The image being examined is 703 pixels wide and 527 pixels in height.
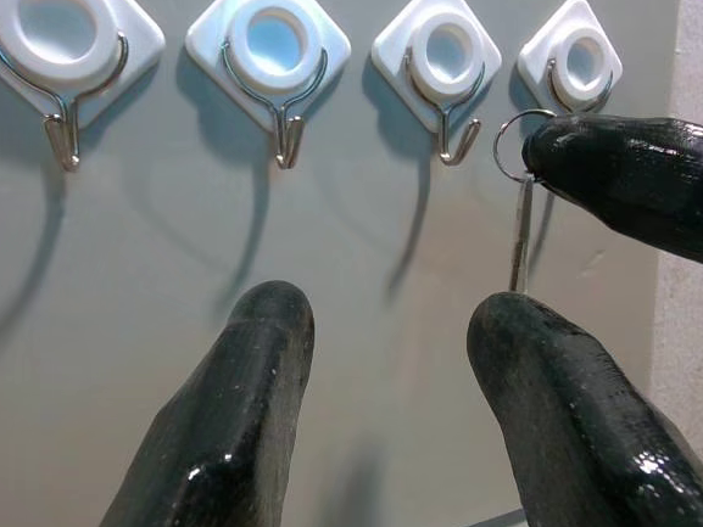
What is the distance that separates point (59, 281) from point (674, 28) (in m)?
0.27

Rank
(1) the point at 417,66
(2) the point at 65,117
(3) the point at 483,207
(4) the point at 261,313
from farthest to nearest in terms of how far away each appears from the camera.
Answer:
(3) the point at 483,207 → (1) the point at 417,66 → (2) the point at 65,117 → (4) the point at 261,313

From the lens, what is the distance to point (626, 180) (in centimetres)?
12.1

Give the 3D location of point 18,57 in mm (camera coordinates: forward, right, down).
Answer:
(130, -86, -54)

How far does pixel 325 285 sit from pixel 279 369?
0.356 feet

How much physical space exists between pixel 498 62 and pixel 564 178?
0.254 ft

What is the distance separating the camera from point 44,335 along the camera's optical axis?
0.15 meters

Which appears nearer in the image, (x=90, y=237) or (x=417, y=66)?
(x=90, y=237)

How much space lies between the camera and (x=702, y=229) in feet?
0.38

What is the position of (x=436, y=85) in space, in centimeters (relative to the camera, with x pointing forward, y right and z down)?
(17.4, 3.0, -6.2)

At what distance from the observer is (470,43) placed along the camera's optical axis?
0.18 metres

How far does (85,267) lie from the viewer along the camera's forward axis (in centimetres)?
14.9

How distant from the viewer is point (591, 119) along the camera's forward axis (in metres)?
0.13

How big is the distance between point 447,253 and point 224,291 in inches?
3.37

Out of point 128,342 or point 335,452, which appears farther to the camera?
point 335,452

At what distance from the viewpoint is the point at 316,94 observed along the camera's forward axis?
0.539 feet

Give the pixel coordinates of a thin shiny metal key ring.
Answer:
(513, 141)

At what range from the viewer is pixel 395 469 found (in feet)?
0.65
